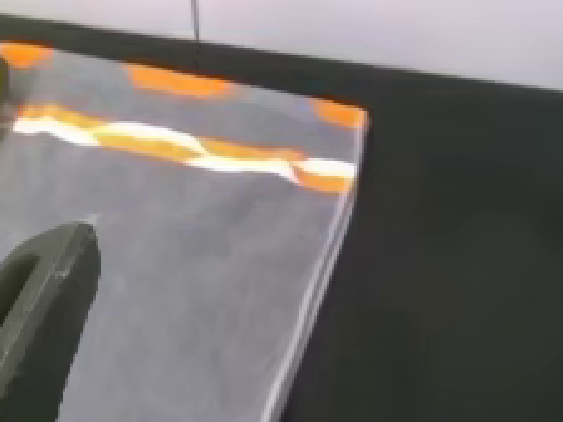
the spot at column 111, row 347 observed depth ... 50.8 cm
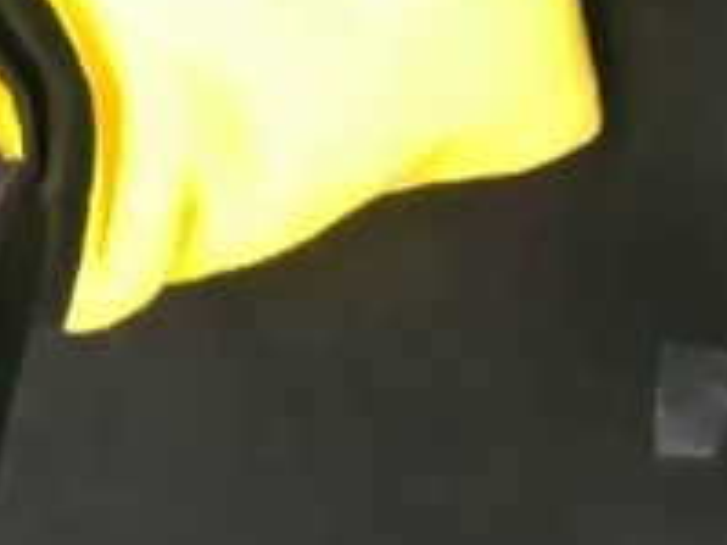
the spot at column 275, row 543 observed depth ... 30.9 cm
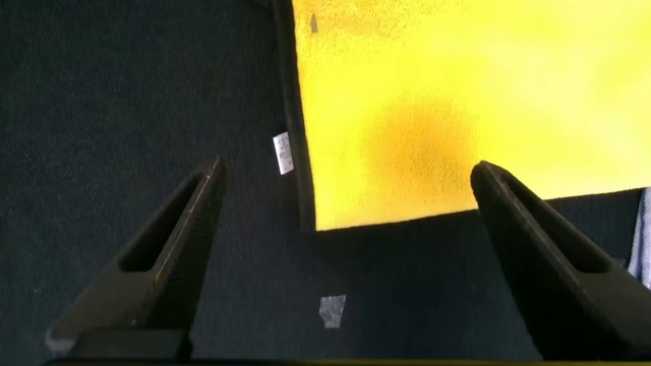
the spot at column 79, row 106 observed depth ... 19.5 cm
